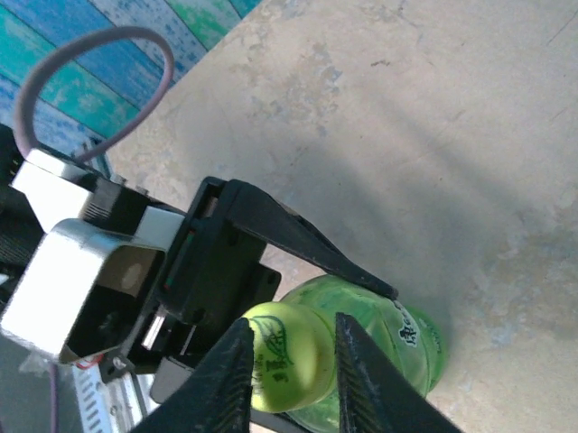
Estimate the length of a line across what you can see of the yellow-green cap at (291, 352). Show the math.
Physical size ≈ 2.8 cm
Endpoints: (286, 304), (297, 408)
Apparent size = sqrt((297 - 286)^2 + (408 - 304)^2) = 105 px
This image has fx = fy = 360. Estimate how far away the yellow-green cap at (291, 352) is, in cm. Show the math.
Distance = focal length * physical size / apparent size = 360 * 2.8 / 105 = 9.6 cm
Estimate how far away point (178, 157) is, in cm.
49.4
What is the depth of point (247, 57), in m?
0.507
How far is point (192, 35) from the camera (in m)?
0.589
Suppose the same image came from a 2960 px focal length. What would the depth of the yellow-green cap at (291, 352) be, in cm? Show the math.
Distance = focal length * physical size / apparent size = 2960 * 2.8 / 105 = 78.9 cm
